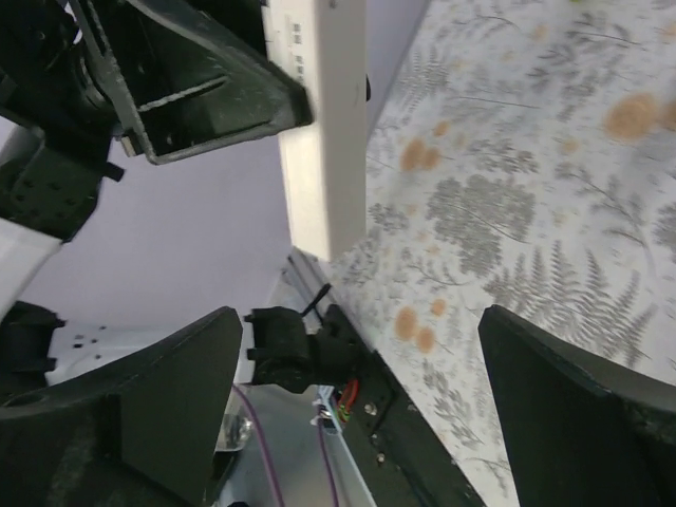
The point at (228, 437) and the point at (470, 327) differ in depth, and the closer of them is the point at (470, 327).
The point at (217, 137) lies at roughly 0.197 metres from the camera.
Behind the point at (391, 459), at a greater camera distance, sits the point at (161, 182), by 0.222 metres.
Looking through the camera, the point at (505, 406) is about 0.121 metres away.
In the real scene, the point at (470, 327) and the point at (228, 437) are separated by 0.567 metres, point to point.
